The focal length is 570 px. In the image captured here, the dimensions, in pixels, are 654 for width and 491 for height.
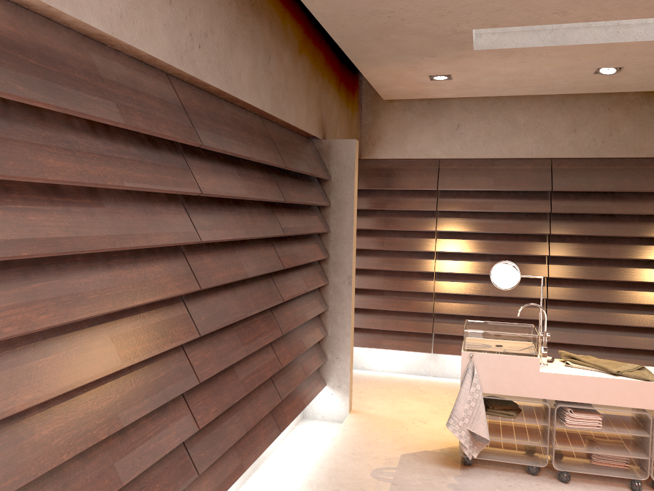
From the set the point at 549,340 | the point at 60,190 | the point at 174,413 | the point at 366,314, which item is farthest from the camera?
the point at 366,314

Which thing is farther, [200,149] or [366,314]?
[366,314]

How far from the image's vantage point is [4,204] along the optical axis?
4.59ft

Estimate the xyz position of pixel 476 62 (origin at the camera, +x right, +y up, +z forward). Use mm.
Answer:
(1008, 1232, 3827)

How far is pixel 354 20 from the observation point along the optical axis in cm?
305

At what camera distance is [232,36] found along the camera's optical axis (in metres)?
2.62

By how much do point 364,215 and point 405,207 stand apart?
41 cm

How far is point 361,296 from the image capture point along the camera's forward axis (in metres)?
5.47

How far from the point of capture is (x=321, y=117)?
409 centimetres

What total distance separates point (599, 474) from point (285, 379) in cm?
182

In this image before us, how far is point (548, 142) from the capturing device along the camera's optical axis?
4980 millimetres

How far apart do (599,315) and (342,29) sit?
3361mm

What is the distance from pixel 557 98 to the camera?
4.94 metres

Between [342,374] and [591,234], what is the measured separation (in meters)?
2.49

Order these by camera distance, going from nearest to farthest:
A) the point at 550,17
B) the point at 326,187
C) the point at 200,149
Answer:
the point at 200,149, the point at 550,17, the point at 326,187

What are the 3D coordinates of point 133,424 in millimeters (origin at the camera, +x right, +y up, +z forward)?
(-673, -620, 1967)

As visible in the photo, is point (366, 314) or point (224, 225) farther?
point (366, 314)

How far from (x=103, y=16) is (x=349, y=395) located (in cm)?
313

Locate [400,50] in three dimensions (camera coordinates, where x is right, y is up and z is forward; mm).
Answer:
(461, 1230, 3571)

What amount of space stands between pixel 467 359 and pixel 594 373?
689mm

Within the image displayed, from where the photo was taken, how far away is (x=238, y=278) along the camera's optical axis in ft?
8.53

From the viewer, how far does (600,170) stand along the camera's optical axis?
4.90 metres

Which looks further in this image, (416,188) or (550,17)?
(416,188)
